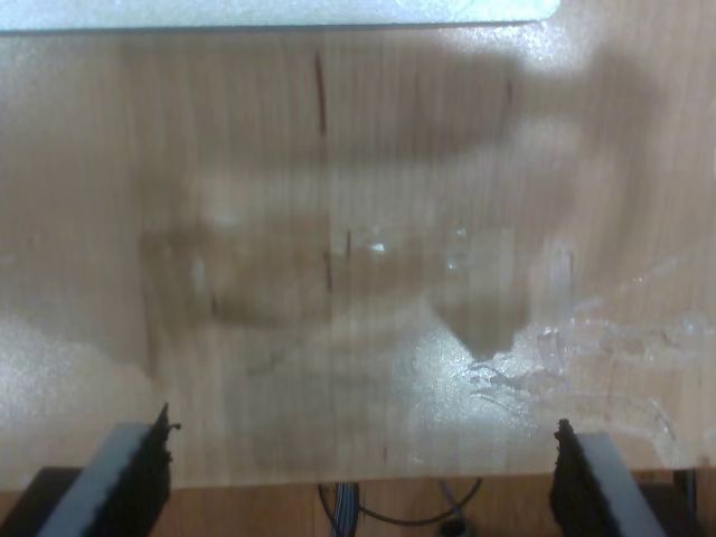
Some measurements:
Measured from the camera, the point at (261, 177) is 15.0 centimeters away.
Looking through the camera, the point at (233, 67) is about 14.3 centimeters away.
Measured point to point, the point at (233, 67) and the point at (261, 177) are 2.3 centimeters apart.
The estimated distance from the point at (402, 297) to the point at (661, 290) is 6.3 centimeters.
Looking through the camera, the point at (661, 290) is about 16.5 centimeters away.
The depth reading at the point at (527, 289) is 16.2 centimeters.
